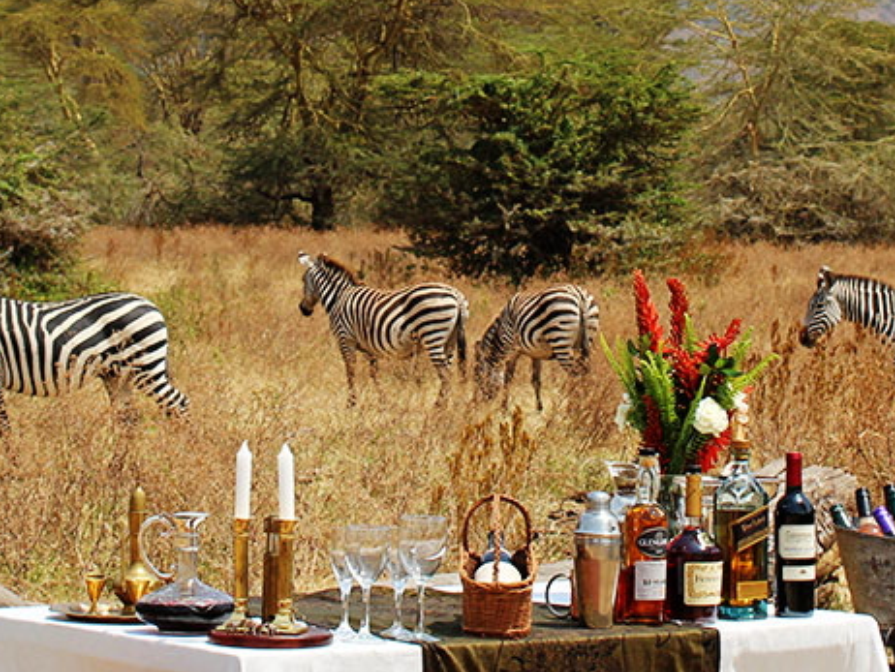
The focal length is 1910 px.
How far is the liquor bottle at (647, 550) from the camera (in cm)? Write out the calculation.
Opposite edges: (648, 455), (640, 624)
Actual size ~ 33.9 cm
Size in pixels = sqrt((648 - 640)**2 + (624 - 455)**2) = 169 px
Depth = focal length * actual size / size in pixels = 1910 * 33.9 / 169 = 383.1 cm
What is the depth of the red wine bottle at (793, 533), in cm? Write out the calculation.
Opposite edges: (795, 452), (799, 616)
Actual size ~ 33.9 cm
Size in pixels = sqrt((799 - 795)**2 + (616 - 452)**2) = 164 px
Depth = focal length * actual size / size in pixels = 1910 * 33.9 / 164 = 394.8 cm
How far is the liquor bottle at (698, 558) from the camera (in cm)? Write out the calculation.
Opposite edges: (698, 475), (691, 622)
Actual size ~ 29.5 cm
Size in pixels = sqrt((698 - 691)**2 + (622 - 475)**2) = 147 px
Depth = focal length * actual size / size in pixels = 1910 * 29.5 / 147 = 383.3 cm
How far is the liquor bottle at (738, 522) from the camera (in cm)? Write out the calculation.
Opposite edges: (742, 448), (741, 620)
Actual size ~ 35.2 cm
Size in pixels = sqrt((742 - 741)**2 + (620 - 448)**2) = 172 px
Depth = focal length * actual size / size in pixels = 1910 * 35.2 / 172 = 390.9 cm
